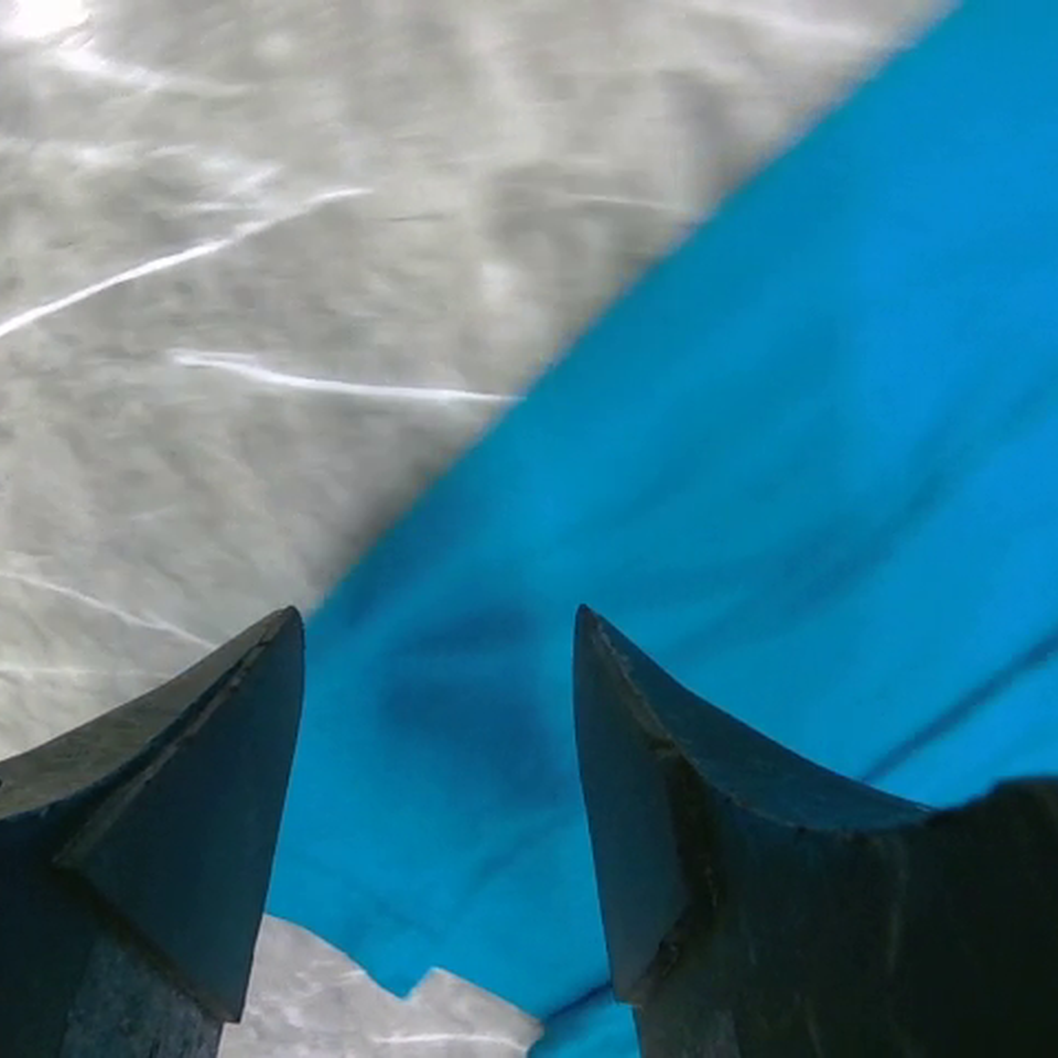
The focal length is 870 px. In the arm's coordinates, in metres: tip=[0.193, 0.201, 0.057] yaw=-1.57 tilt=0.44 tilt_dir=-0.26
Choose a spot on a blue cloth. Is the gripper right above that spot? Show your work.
Blue cloth: at (836, 463)
Spot straight below the gripper: (417, 516)
Gap right in the image ~ 0.095 m
Gap up in the image ~ 0.009 m
Image right, in the arm's axes = (cos(yaw), sin(yaw)) = (cos(-1.57), sin(-1.57)) = (0.001, -1.000)
Image up, in the arm's axes = (-sin(yaw), cos(yaw)) = (1.000, 0.001)
Move = gap right * image right + gap up * image up = 0.095 * (0.001, -1.000) + 0.009 * (1.000, 0.001) = (0.009, -0.095) m
Goal = tip + move = (0.193, 0.201) + (0.009, -0.095) = (0.202, 0.106) m
Distance to move = sqrt(0.009**2 + (-0.095)**2) = 0.095 m
Lined up (within 0.02 m)? 0.095 >= 0.02, so no
